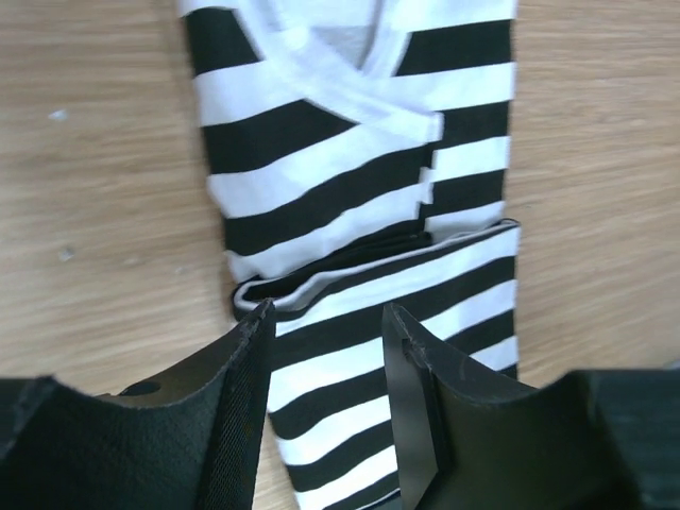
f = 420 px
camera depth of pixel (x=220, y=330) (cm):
20.8
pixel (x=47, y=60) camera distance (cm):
15.0
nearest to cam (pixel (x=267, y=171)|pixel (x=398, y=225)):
pixel (x=267, y=171)
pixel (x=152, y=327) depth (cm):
19.3
